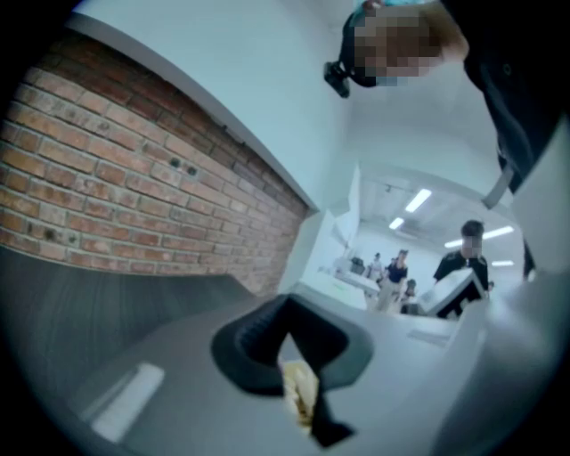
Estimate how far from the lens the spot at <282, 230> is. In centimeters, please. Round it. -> 104
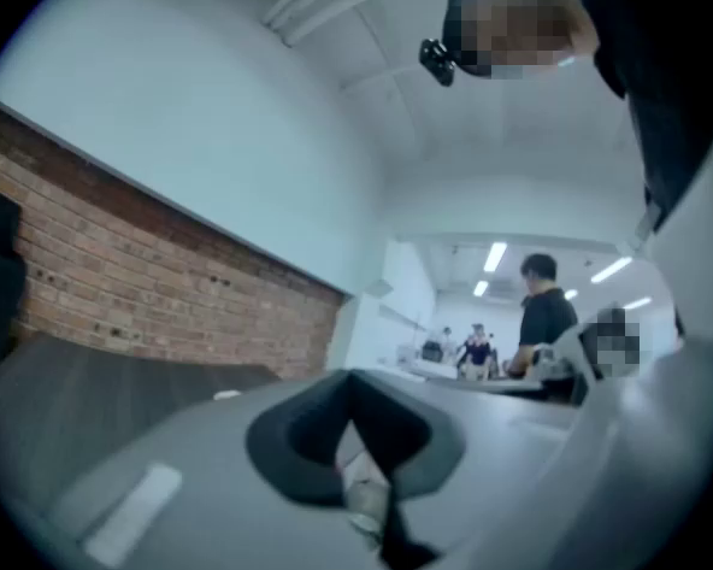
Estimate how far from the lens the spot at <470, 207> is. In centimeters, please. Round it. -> 142
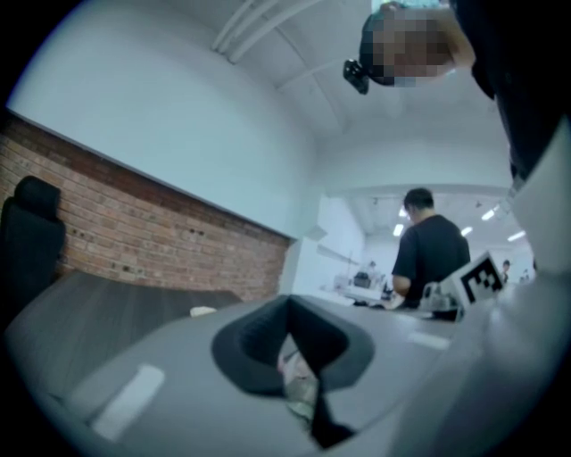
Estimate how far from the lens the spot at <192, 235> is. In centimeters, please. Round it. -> 84
